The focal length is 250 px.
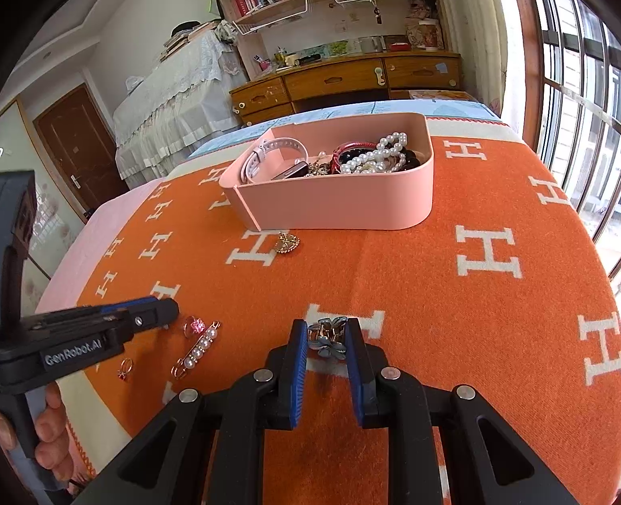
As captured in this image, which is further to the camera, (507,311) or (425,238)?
(425,238)

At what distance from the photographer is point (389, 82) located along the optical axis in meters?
0.87

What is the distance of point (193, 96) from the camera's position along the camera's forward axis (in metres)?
1.15

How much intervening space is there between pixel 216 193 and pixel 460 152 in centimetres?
29.4

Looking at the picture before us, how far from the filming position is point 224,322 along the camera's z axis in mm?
156

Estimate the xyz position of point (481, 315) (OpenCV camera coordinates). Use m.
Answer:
(0.092, 0.032, 0.106)

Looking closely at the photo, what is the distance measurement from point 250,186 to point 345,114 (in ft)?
0.99

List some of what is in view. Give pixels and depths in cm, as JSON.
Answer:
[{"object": "blue flower clip", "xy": [327, 339], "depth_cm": 12.1}, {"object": "pink box", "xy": [353, 201], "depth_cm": 15.7}]

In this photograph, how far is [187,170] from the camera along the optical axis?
43.3 centimetres

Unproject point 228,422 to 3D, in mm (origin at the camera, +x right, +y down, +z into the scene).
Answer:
(-22, 44, 51)

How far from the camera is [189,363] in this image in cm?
13.6

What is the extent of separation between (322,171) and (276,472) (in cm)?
22.3

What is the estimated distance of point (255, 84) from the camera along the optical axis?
1057 mm

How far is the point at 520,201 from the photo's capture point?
0.15m

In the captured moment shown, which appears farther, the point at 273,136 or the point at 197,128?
the point at 197,128

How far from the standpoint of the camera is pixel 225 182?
0.20 m

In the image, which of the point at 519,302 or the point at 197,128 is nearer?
the point at 519,302

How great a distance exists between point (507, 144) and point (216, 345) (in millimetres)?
358
